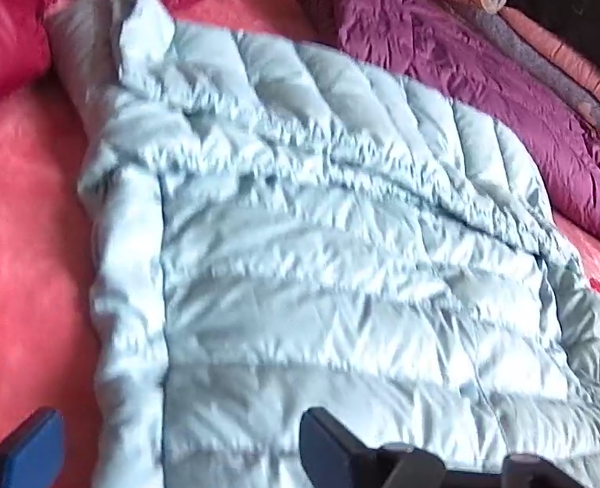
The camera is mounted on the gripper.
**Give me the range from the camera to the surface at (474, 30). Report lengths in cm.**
about 142.2 cm

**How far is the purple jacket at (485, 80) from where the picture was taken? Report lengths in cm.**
about 60.9 cm

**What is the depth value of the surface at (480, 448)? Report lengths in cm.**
about 24.2 cm

